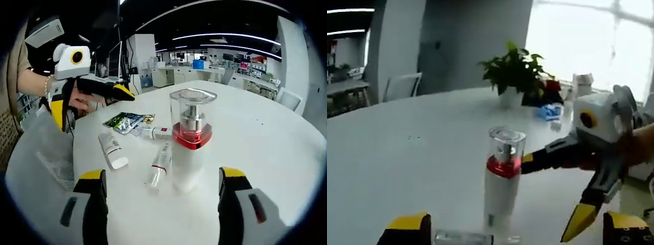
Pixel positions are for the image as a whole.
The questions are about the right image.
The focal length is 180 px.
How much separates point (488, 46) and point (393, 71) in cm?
147.7

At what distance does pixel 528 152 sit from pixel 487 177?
1.064ft

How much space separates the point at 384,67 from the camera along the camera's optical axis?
2.166 metres

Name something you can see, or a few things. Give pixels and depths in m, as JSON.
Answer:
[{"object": "potted plant", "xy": [517, 74], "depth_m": 0.936}, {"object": "bottle", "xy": [503, 176], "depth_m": 0.205}]

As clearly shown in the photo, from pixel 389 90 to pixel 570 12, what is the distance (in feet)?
7.314

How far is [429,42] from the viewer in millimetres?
3058

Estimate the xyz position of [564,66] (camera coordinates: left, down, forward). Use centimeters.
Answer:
(-92.2, -74.5, 207.3)

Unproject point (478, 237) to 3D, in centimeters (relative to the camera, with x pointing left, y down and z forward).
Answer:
(2.1, 15.4, 20.7)

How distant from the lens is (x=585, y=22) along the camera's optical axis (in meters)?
1.778

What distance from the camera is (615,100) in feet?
0.573

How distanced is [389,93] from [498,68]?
0.694 m

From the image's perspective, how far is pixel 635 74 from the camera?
1594mm

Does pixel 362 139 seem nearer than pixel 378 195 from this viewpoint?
No

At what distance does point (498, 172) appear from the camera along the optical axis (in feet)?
0.678

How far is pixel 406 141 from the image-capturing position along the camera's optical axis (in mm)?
512

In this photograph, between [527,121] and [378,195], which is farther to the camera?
[527,121]

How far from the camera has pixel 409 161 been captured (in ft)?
1.358

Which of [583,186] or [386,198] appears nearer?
[386,198]
